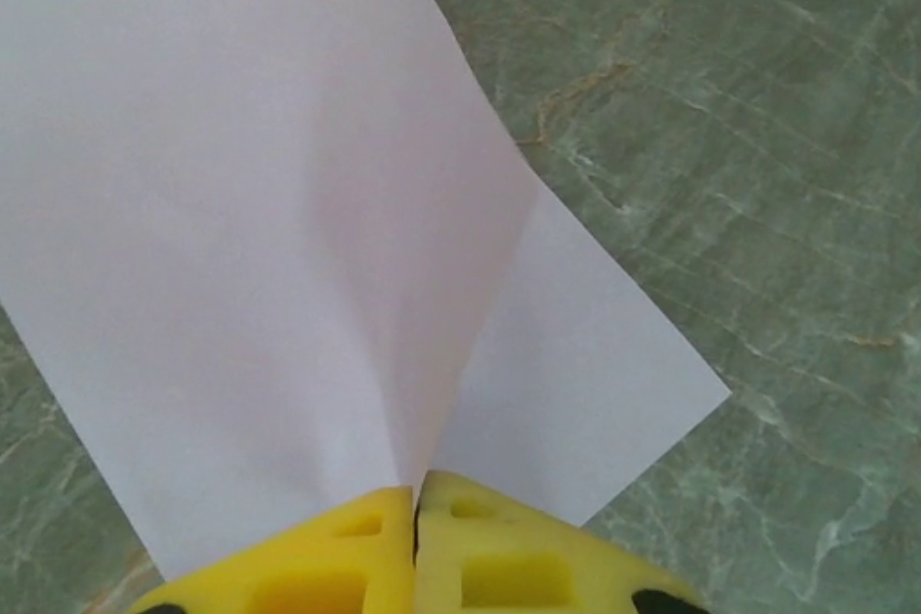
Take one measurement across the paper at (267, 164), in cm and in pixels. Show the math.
Real span ≈ 10.8 cm
Edges: (28, 345), (448, 28)
Span in the image = √((448 − 28)² + (345 − 28)²) = 526 px
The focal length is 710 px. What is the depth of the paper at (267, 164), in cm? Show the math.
Depth = focal length × real span ÷ span in the image = 710 × 10.8 ÷ 526 = 14.6 cm
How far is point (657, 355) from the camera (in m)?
0.13
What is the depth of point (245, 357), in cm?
12.5
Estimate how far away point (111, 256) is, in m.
0.13
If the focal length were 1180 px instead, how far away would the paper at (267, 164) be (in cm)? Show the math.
Depth = focal length × real span ÷ span in the image = 1180 × 10.8 ÷ 526 = 24.2 cm
